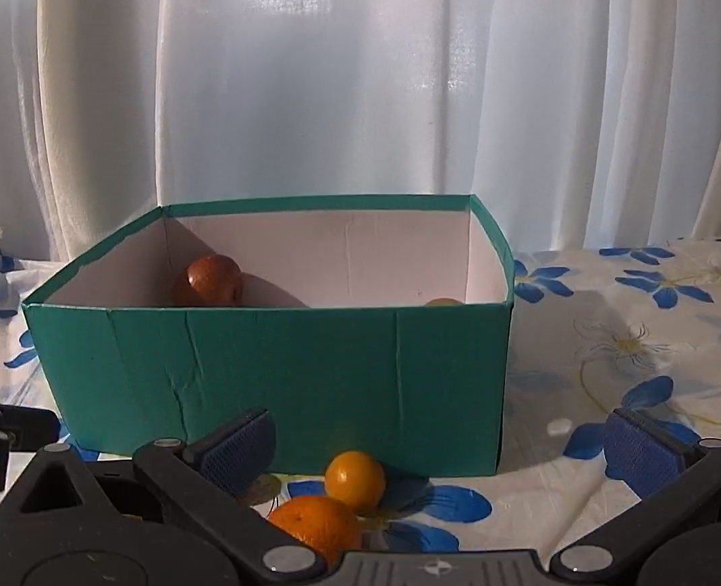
The estimated depth of the spot at x=84, y=215 from the camera is 51.7 centimeters.
The distance from the camera to the white curtain at x=364, y=25 is 45.2 centimeters.
The distance between the lens and the box at x=276, y=356 is 23.5 centimeters.
The real-world distance between the small yellow-orange fruit at x=354, y=479 and the box at x=276, y=356 is approximately 7.0 centimeters.
From where the picture was taken, the small yellow-orange fruit at x=354, y=479 is about 23.5 centimeters away.
